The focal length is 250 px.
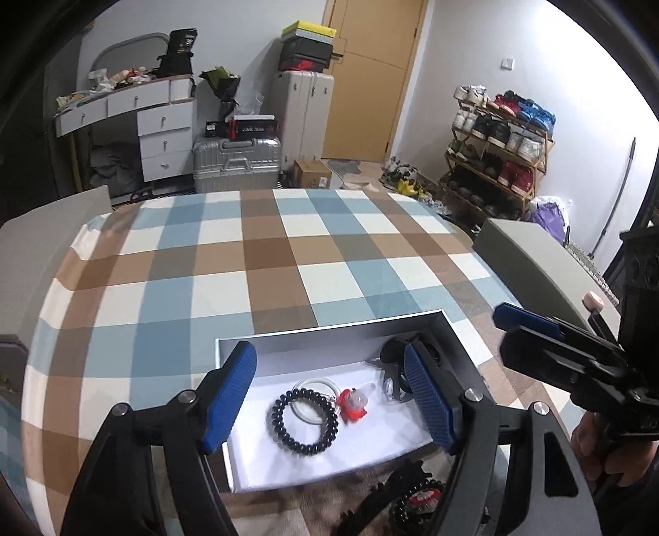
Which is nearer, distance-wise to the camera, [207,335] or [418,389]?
[418,389]

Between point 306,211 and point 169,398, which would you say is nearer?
point 169,398

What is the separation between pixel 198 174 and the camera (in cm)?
110.3

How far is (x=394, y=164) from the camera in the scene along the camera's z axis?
77.26 inches

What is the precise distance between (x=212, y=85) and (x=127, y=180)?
2.691 ft

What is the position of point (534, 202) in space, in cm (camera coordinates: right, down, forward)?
(113.4, -44.2, 101.6)

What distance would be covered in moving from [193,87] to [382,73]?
154.0 centimetres

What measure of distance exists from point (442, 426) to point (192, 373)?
7.86 inches

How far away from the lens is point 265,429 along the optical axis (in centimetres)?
16.5

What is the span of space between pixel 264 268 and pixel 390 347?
17.5 cm

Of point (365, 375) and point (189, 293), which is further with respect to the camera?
point (189, 293)

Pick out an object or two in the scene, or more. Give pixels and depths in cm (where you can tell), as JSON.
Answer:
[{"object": "clear ring", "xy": [331, 383]}, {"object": "black bead bracelet", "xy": [304, 421]}, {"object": "open box", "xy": [330, 330], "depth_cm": 17.5}]

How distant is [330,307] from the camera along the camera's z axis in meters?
0.27

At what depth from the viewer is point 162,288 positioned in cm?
24.5

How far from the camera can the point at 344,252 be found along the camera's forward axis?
349 mm

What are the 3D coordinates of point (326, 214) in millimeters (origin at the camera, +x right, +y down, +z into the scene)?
(-6, -115, 422)

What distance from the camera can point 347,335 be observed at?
0.19 meters

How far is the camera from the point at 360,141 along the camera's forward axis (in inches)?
81.02
